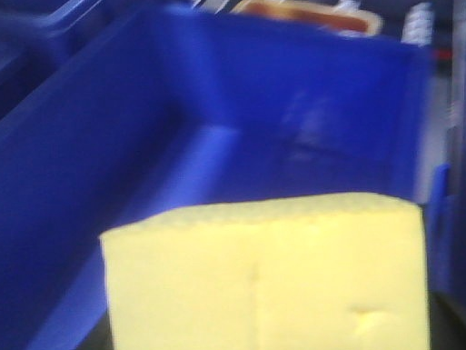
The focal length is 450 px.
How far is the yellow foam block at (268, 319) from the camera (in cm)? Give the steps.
Actual size ≈ 5.9 cm
Edges: (112, 327), (426, 311)
Size in pixels = √((426 - 112)² + (327 - 311)²) = 314 px
Distance = focal length · actual size / size in pixels = 450 · 5.9 / 314 = 8.5 cm
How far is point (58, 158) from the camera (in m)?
0.446
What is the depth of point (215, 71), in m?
0.589
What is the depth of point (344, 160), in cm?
60.5
